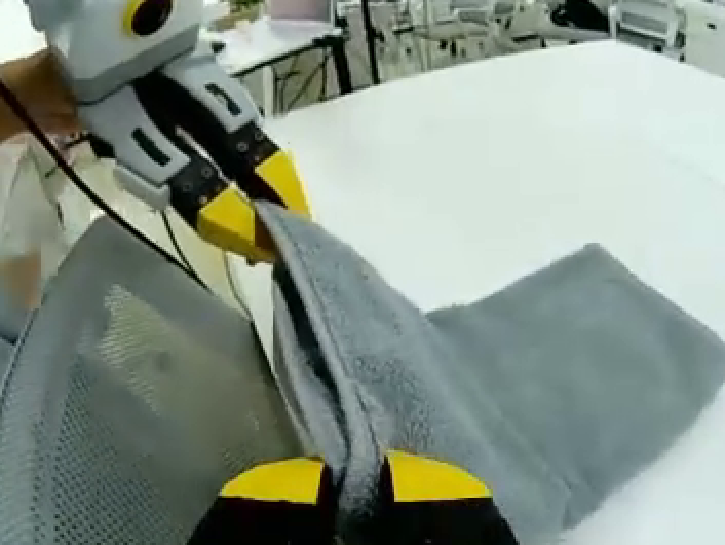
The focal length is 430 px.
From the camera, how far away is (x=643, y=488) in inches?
8.24

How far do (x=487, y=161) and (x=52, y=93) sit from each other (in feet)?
1.60

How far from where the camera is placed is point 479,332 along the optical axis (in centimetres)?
32.5

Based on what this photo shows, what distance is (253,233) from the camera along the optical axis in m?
0.20

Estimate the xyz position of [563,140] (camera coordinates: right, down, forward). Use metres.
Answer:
(0.289, -0.185, 0.553)

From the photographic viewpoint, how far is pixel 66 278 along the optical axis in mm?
227

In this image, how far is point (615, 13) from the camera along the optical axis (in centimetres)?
198.5

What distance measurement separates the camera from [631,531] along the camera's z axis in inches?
7.53

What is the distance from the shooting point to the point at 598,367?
0.902 feet

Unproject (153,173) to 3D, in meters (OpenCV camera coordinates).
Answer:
(-0.099, -0.047, 0.185)

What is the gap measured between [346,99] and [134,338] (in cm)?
68.3

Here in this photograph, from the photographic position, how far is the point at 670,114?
23.40 inches

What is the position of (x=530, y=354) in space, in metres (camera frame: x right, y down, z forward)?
(0.124, 0.061, 0.299)

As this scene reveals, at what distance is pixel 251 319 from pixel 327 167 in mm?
280

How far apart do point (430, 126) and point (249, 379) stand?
1.591 ft

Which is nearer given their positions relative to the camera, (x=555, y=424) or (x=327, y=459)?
(x=327, y=459)

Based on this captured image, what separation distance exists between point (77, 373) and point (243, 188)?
139 mm

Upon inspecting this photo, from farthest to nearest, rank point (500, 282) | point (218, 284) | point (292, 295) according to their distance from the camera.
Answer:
point (218, 284)
point (500, 282)
point (292, 295)

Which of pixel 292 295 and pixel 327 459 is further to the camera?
pixel 292 295

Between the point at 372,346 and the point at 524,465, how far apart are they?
0.15 metres

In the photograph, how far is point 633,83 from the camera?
71.7cm

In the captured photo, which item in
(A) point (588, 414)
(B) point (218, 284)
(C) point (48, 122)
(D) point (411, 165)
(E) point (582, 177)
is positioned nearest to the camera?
(C) point (48, 122)
